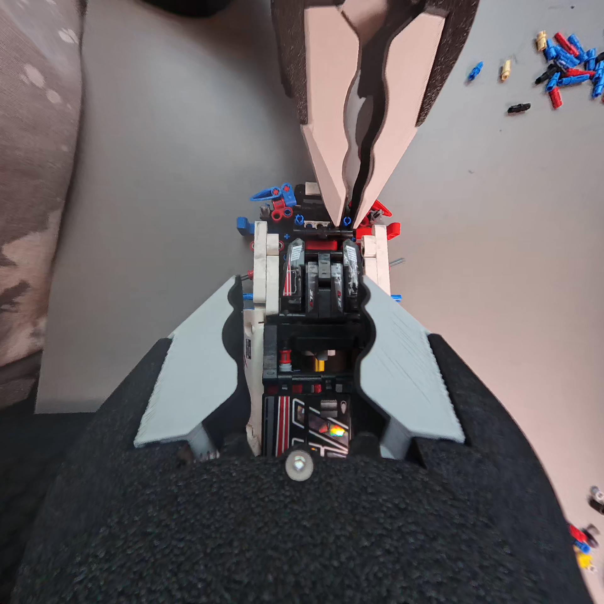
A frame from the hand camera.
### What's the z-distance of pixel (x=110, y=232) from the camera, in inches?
About 7.7 in

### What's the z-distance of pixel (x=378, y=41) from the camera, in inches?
About 4.8 in

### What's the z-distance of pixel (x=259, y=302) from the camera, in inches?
About 6.3 in

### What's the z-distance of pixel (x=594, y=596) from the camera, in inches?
About 8.7 in

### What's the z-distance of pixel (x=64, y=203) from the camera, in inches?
About 7.6 in

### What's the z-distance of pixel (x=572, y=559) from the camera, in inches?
About 1.7 in

